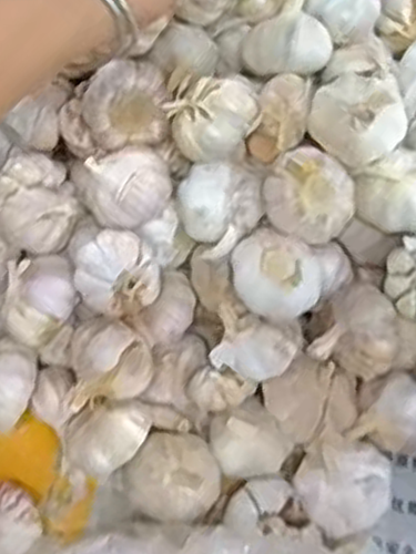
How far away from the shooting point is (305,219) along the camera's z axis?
469 millimetres

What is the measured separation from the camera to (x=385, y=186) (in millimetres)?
470

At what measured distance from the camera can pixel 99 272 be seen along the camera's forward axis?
471mm

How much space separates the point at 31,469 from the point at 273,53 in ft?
0.94

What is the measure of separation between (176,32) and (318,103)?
9.2cm

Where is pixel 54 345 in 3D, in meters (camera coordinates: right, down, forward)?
(-0.093, 0.041, 0.509)

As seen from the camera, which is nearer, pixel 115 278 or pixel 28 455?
pixel 115 278

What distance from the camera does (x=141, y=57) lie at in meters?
0.48

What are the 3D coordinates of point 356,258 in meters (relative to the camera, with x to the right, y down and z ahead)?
(0.088, -0.011, 0.511)

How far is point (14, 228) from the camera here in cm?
47.3

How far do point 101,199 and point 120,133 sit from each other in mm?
40

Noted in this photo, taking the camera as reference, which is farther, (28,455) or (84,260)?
(28,455)

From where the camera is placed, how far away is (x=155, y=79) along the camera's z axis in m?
0.48

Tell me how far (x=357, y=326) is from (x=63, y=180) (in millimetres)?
192

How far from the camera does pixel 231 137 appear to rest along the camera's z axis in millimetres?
466

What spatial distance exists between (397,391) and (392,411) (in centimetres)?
1.2

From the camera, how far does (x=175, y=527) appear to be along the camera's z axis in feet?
1.57

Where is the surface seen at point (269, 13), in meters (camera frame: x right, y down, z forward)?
(0.036, -0.154, 0.491)

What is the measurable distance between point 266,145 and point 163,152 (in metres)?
0.06

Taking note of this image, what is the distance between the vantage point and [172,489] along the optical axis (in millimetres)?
477
